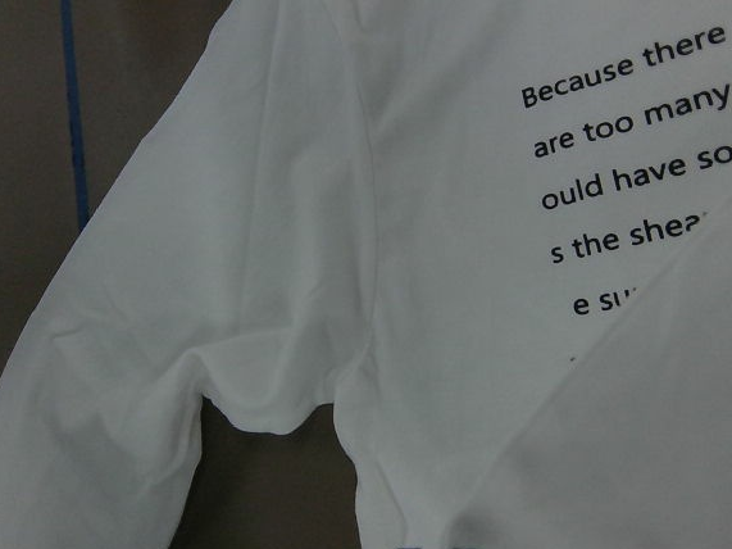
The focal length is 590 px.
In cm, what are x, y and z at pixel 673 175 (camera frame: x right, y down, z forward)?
(11.9, -3.8, 22.5)

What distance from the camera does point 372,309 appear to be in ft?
0.92

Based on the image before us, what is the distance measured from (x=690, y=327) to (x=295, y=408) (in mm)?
174

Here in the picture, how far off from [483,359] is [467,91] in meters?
0.12

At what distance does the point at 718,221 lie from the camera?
0.701 ft

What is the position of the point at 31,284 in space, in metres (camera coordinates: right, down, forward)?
(-0.218, 0.006, 0.393)

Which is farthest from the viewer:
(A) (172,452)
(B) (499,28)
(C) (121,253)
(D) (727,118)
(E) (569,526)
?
(C) (121,253)

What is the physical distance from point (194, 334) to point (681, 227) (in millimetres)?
244

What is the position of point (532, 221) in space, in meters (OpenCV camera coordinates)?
(0.071, -0.023, 0.249)

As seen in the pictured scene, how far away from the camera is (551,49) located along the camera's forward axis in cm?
25.0

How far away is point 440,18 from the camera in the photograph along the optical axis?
27.5cm

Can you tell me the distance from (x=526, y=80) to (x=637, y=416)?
0.14m

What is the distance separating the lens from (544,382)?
0.24 meters

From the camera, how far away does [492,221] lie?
0.842ft

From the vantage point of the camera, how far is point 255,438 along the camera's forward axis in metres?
0.31

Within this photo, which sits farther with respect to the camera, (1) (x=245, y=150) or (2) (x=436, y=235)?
(1) (x=245, y=150)

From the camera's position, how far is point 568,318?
23.9 centimetres

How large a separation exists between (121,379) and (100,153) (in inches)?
5.54

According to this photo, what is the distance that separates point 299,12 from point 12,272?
0.26m

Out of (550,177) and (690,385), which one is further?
(550,177)

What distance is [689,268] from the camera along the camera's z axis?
8.42 inches

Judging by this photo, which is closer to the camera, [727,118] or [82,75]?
[727,118]

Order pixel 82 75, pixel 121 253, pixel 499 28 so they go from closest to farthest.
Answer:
pixel 499 28, pixel 121 253, pixel 82 75
